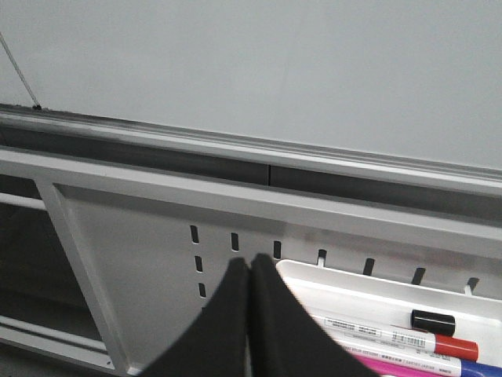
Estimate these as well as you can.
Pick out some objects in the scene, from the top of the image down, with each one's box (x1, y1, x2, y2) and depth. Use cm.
1. white plastic tray: [276, 260, 502, 367], 34.4 cm
2. red marker: [307, 308, 478, 361], 31.6 cm
3. black cylindrical cap: [411, 309, 456, 336], 31.9 cm

